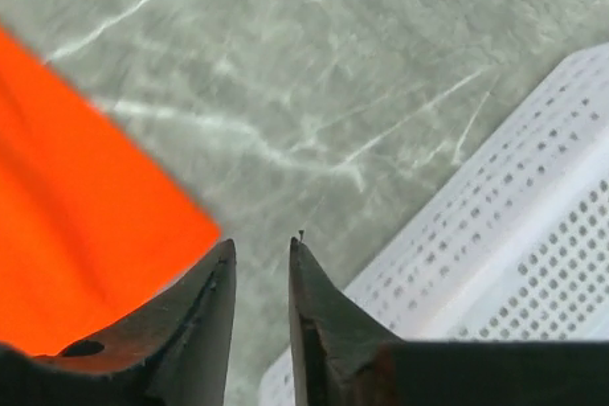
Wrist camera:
the orange cloth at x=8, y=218 camera depth (cm): 24.0
sideways alignment to the orange cloth (cm): 12.1 to the left
